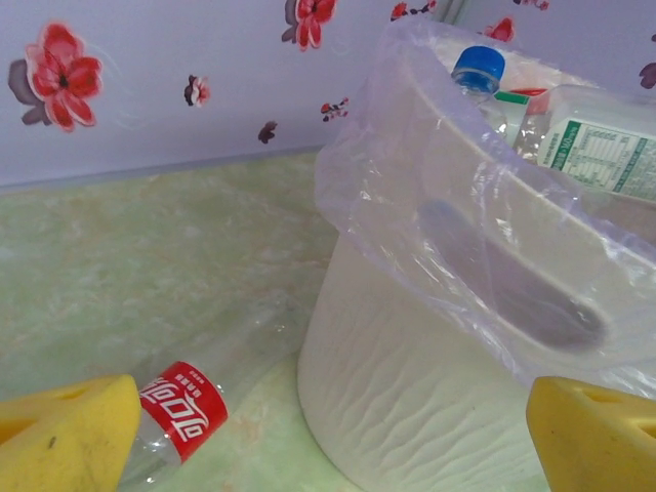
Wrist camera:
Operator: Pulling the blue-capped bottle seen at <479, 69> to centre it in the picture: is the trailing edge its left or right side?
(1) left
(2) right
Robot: (2) right
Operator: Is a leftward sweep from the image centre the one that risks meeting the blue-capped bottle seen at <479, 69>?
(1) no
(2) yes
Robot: (1) no
